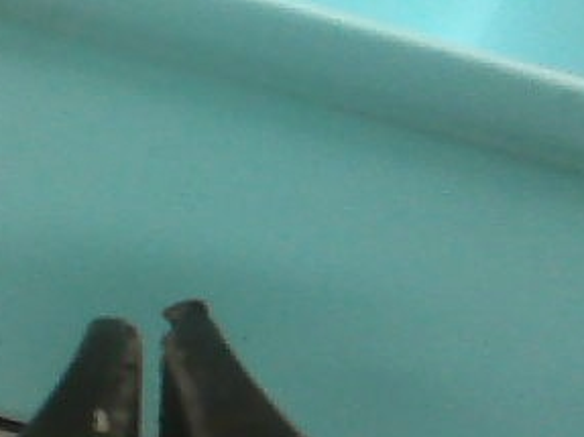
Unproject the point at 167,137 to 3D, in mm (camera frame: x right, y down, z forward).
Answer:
(-19, -13, 155)

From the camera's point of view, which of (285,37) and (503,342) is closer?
(285,37)

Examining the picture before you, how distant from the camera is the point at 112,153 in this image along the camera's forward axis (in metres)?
0.16

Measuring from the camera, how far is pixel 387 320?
0.574 feet

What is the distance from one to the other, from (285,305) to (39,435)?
93 millimetres

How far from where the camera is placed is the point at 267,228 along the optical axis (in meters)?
0.17

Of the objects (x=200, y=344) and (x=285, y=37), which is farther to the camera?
(x=285, y=37)

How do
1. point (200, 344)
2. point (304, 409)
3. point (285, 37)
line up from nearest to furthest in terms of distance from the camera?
1. point (200, 344)
2. point (285, 37)
3. point (304, 409)

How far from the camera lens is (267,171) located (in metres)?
0.16

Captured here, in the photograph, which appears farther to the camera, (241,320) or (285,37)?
(241,320)

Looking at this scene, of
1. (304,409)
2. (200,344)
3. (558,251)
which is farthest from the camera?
(304,409)

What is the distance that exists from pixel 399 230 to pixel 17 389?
0.255 ft

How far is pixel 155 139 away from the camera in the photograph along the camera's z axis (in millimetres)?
155

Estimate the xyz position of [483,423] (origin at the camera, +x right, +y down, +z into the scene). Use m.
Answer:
(0.033, 0.036, 0.188)

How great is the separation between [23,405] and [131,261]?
42mm

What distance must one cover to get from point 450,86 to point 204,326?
60 mm

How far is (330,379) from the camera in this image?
18.3 centimetres

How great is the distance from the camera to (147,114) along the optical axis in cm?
15.3

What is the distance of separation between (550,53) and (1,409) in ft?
0.87

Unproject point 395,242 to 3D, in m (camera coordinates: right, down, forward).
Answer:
(0.016, 0.004, 0.166)

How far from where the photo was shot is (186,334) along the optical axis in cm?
10.7

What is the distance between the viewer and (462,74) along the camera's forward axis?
0.488 ft

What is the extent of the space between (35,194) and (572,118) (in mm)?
83
